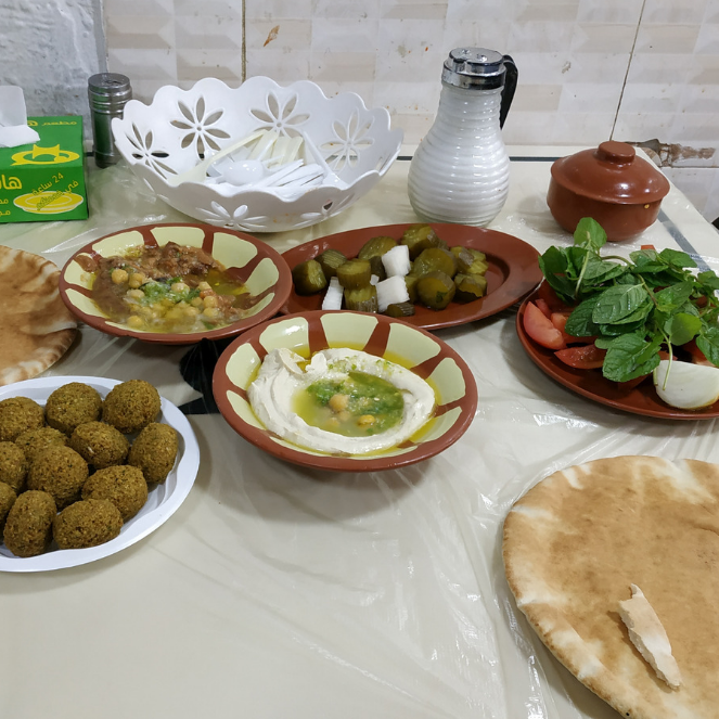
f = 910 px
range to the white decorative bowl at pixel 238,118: 100.7 cm
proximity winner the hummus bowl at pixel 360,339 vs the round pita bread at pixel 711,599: the round pita bread
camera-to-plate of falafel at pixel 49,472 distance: 56.5 cm
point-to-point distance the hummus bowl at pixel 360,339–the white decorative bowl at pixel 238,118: 41.4 cm
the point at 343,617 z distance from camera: 54.0 cm
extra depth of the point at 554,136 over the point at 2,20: 18.8 cm
